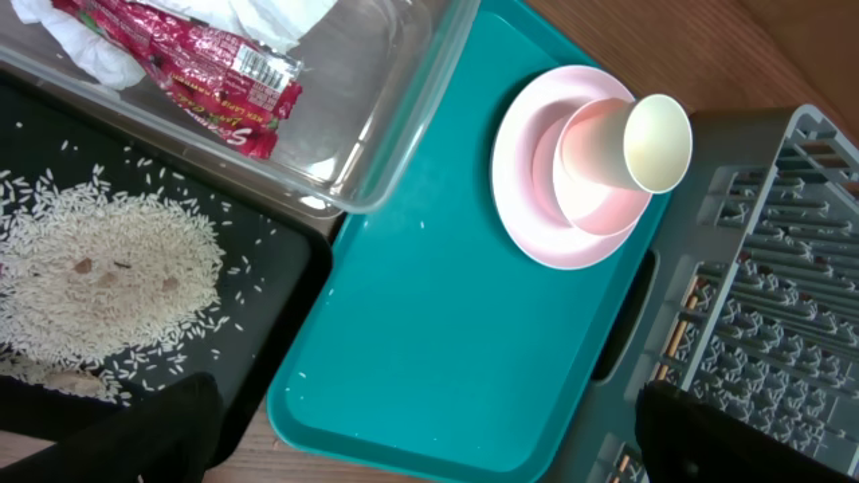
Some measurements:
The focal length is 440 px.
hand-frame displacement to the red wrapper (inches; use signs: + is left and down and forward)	[4.8, -1.8, 8.0]
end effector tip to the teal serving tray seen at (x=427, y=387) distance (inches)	12.6
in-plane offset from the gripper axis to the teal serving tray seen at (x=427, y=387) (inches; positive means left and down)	[0.1, 8.8]
